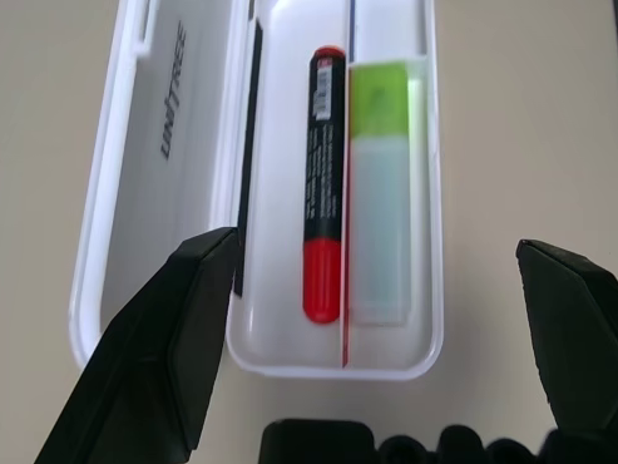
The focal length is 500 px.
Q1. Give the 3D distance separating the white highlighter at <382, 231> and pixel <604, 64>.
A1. approx. 0.123 m

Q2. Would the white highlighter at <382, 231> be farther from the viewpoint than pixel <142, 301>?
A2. yes

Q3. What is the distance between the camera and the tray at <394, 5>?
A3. approx. 0.242 m

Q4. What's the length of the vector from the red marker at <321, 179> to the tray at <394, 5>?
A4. approx. 0.101 m

